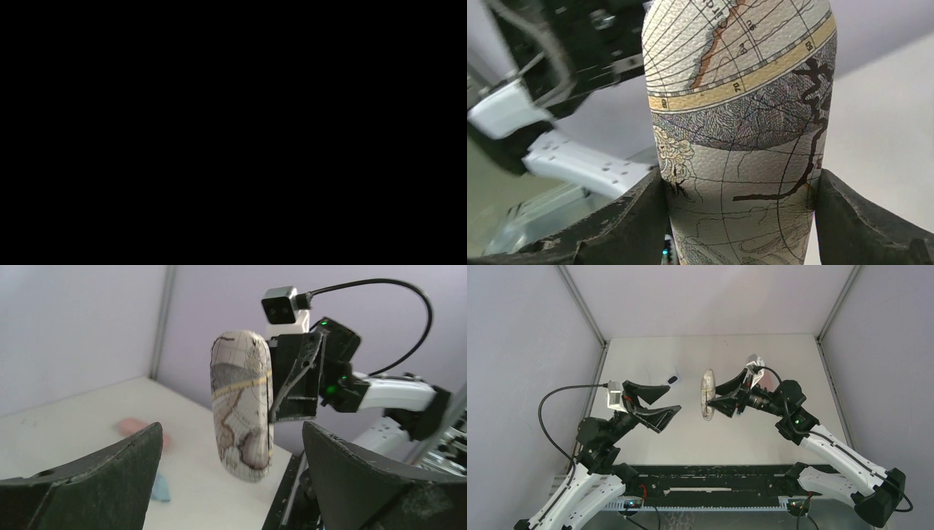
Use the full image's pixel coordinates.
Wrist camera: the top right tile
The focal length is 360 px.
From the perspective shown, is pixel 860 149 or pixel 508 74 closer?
pixel 860 149

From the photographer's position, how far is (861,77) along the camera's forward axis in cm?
70.9

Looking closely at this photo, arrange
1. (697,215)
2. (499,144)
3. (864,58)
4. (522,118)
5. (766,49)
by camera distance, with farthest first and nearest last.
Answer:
(864,58) > (499,144) > (522,118) > (697,215) > (766,49)

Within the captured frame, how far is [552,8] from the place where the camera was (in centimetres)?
26.8

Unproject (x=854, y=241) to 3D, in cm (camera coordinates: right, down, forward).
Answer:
(4.2, 2.9, 9.1)

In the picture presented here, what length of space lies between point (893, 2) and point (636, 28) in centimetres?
66.7

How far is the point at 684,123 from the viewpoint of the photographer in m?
0.112

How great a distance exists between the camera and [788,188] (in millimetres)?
119

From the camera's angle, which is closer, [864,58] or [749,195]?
[749,195]

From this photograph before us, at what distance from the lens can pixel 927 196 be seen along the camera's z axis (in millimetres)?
462

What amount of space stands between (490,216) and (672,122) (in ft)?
3.138

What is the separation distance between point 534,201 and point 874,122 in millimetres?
809

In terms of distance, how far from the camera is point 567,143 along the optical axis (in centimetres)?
58.9

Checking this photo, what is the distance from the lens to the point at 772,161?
0.113 meters

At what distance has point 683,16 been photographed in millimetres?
99

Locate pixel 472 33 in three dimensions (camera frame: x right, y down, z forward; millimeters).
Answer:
(-404, -176, 695)

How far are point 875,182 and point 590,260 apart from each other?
1.756ft

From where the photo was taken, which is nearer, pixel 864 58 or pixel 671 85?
pixel 671 85

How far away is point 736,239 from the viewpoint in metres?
0.127

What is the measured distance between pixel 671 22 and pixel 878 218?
7.7cm

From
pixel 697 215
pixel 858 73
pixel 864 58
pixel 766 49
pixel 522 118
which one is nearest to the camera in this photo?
pixel 766 49

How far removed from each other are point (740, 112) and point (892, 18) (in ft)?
2.616

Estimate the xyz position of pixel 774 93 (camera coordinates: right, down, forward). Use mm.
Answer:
(22, -11, 104)
